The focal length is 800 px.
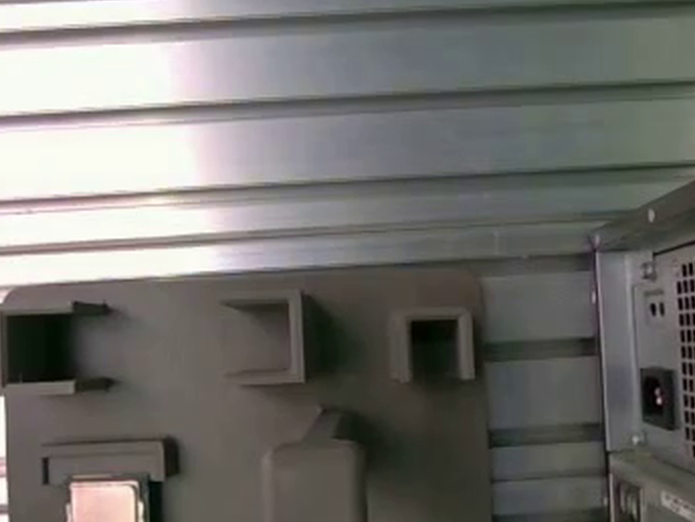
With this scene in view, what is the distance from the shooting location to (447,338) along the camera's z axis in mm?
353

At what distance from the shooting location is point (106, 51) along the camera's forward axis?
39.1 cm

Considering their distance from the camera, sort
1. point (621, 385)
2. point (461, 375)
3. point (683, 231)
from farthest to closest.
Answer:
point (621, 385) > point (461, 375) > point (683, 231)

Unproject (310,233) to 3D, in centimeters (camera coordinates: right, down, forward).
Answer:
(-1.7, -1.2, 37.9)

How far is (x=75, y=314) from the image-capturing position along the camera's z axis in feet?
1.216

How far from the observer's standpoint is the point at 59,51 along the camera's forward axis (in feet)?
1.286

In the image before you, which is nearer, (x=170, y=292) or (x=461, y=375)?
(x=461, y=375)

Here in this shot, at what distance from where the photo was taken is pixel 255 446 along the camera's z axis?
1.189ft

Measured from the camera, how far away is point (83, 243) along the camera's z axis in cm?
38.2

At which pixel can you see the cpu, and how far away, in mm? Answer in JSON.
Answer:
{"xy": [108, 516], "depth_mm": 349}

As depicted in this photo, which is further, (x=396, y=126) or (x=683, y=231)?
(x=396, y=126)

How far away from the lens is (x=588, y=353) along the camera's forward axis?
36.8cm

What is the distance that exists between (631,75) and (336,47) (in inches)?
5.57

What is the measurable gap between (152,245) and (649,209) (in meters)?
0.222

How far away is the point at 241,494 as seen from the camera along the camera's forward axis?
36.0 centimetres

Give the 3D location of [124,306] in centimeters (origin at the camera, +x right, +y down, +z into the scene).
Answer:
(-10.2, 2.1, 37.3)

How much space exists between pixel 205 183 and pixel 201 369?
8.7 centimetres

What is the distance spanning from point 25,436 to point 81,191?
11.6cm
